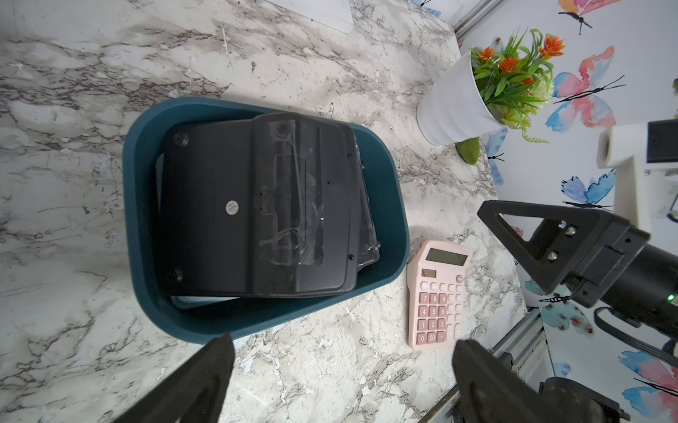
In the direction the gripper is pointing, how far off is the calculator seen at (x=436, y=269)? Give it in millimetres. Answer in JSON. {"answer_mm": 218}
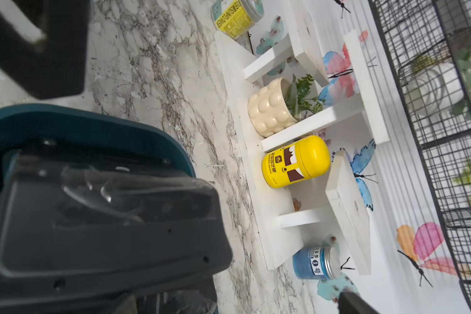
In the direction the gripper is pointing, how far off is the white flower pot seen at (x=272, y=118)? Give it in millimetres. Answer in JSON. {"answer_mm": 374}
